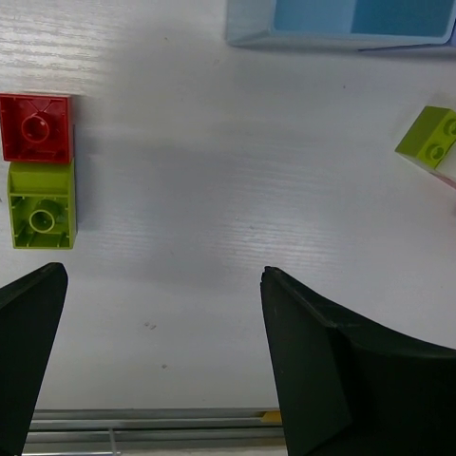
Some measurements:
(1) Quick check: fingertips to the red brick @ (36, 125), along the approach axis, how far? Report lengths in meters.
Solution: 0.073 m more.
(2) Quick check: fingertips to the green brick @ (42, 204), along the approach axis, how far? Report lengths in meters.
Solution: 0.053 m more.
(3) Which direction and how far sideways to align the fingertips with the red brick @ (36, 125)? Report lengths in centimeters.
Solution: I'd say 6.2 cm left.
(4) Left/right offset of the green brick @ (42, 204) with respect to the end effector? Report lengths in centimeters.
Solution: 6.4 cm left, more or less.
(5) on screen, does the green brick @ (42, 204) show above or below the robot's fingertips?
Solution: The green brick @ (42, 204) appears above the robot's fingertips in the picture.
